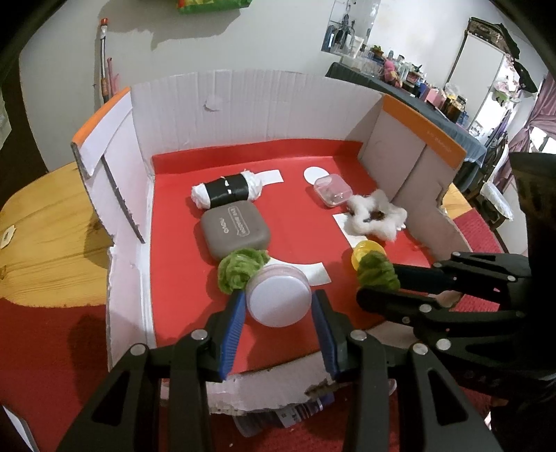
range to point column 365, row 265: 0.138 m.
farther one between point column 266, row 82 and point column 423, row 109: Point column 423, row 109.
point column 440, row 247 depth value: 0.175 m.
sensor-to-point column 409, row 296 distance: 0.104 m.
